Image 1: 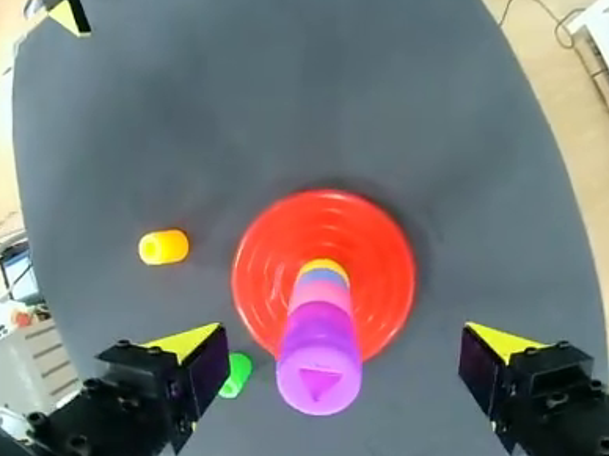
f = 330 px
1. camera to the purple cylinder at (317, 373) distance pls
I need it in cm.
11.5
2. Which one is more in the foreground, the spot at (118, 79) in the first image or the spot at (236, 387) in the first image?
spot at (236, 387) in the first image
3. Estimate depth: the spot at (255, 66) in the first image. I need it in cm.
32.1
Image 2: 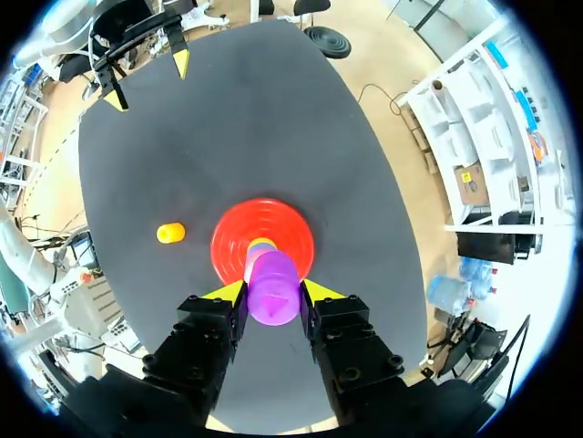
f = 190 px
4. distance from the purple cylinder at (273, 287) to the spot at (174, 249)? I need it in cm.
29.0
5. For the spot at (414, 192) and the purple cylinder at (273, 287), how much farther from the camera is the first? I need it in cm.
103.6
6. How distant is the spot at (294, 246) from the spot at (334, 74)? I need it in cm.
38.2
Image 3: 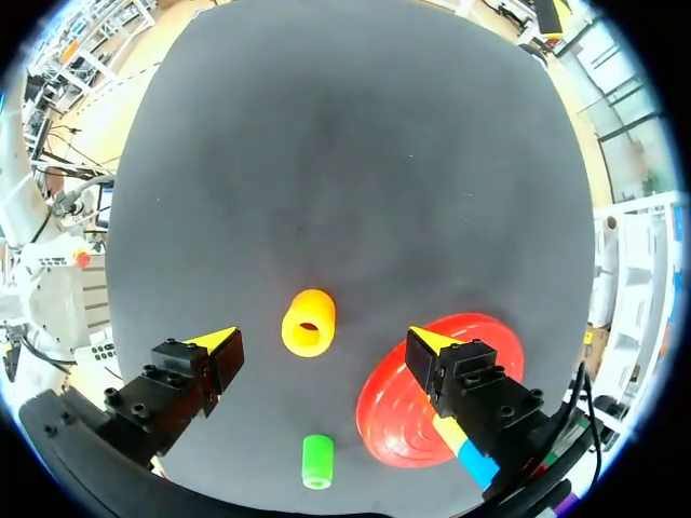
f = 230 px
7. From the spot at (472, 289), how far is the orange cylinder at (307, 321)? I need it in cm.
13.5
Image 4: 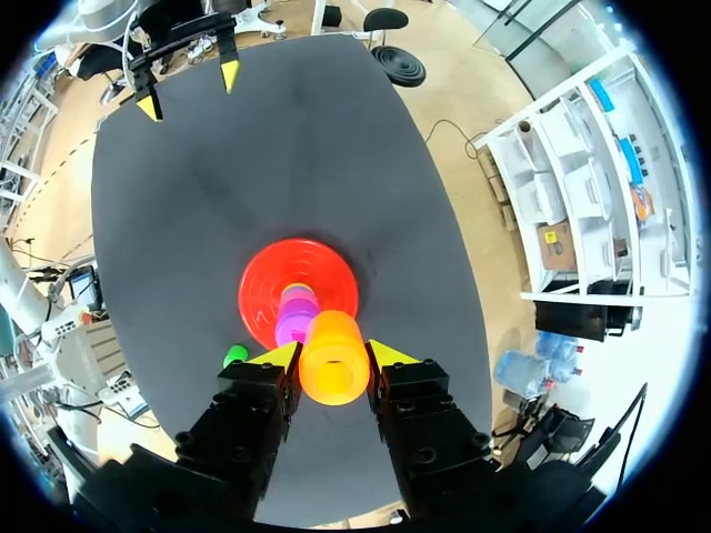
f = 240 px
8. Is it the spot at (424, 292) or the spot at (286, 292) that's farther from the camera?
spot at (424, 292)
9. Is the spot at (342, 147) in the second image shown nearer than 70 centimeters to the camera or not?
yep
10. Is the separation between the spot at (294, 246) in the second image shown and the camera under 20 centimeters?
nope
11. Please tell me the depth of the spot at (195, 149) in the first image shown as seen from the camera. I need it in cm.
32.8
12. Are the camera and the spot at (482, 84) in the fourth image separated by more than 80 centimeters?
yep
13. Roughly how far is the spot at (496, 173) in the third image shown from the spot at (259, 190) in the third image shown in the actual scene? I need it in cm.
20.6
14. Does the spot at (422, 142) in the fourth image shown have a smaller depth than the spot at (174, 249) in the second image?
nope
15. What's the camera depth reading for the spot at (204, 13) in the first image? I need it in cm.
32.6
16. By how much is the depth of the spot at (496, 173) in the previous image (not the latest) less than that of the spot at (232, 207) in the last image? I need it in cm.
16.4
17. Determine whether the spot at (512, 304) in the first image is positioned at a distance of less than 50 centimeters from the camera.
yep
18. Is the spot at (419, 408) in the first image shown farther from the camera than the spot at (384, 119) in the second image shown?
nope
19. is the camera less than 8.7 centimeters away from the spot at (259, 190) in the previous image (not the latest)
nope
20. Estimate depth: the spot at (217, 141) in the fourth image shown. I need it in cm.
32.3
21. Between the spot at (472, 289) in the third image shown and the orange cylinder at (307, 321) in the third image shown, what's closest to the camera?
orange cylinder at (307, 321) in the third image shown
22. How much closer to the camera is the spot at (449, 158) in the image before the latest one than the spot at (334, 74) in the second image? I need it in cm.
17.8
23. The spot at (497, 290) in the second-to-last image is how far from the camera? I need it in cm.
15.8
